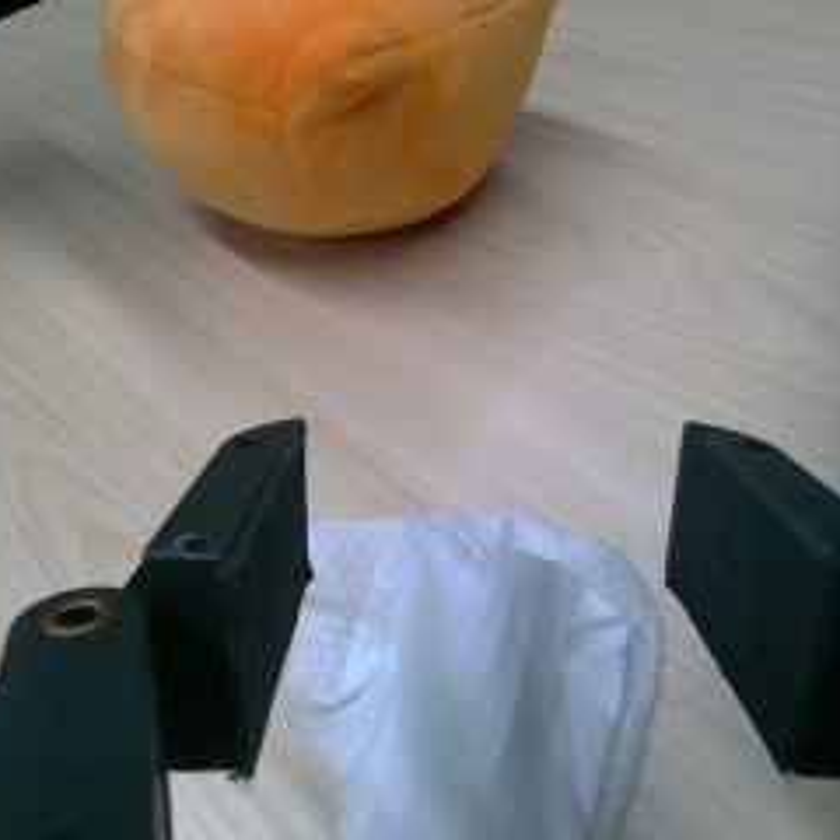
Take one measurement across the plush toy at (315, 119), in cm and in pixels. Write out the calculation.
Physical span ~ 12.1 cm
Edges: (127, 119), (512, 119)
Apparent span = 512 - 127 = 385 px
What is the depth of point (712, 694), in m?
0.151
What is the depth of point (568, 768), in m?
0.138
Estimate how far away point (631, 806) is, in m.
0.140
